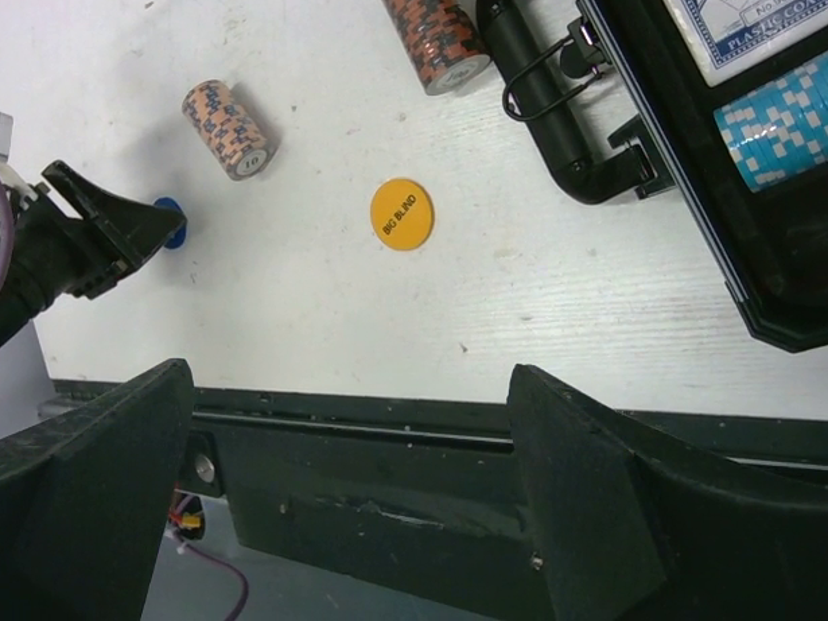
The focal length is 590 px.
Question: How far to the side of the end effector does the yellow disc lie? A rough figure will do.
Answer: right by 31mm

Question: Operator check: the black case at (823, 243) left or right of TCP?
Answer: right

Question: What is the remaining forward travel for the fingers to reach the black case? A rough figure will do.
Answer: 99mm

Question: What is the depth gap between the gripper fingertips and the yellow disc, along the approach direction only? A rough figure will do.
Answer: 213mm

